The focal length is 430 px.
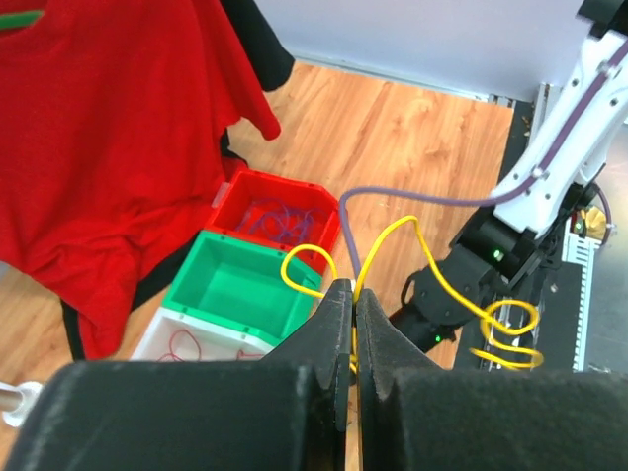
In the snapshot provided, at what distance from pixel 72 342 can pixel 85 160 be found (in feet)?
0.85

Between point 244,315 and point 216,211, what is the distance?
15.8 cm

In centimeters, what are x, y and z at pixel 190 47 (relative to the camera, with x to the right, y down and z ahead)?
(-15.1, -23.1, 54.4)

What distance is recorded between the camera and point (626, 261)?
0.61 m

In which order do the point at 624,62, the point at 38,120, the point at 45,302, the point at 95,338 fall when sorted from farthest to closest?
the point at 45,302, the point at 95,338, the point at 38,120, the point at 624,62

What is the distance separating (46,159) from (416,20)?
674 mm

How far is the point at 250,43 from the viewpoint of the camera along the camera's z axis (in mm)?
580

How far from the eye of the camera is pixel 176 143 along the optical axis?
640 mm

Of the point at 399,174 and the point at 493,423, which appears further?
the point at 399,174

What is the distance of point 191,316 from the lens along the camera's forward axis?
22.18 inches

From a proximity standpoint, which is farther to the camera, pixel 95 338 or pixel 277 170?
pixel 277 170

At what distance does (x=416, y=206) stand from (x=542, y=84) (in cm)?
39.6

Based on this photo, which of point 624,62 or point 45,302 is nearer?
point 624,62

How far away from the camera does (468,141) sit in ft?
2.50

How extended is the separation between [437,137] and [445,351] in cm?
39.7

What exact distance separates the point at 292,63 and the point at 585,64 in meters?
0.41

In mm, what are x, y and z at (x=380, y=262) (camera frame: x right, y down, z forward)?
(104, 42, 659)

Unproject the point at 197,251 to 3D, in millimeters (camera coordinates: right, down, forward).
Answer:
(-160, 23, 610)

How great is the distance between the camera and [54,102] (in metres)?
0.54

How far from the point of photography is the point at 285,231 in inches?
27.43

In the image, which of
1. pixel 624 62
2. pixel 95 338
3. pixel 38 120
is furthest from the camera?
pixel 95 338

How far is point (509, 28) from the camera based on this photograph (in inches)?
29.59

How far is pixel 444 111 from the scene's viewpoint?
80.3 centimetres
